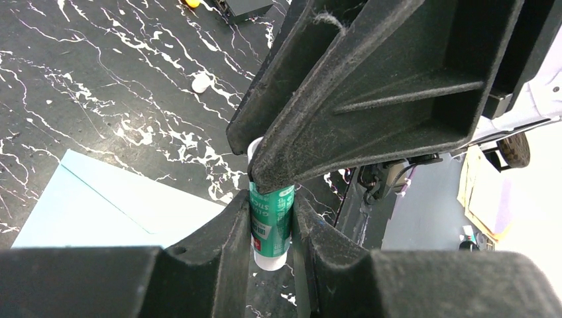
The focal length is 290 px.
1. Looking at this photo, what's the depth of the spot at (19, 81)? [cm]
29.3 cm
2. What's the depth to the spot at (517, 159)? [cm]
150.8 cm
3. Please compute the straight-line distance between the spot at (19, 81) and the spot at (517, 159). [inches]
77.7 in
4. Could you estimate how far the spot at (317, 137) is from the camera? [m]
0.091 m
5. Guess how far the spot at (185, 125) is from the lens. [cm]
38.5 cm
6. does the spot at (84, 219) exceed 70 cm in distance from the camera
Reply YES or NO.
NO
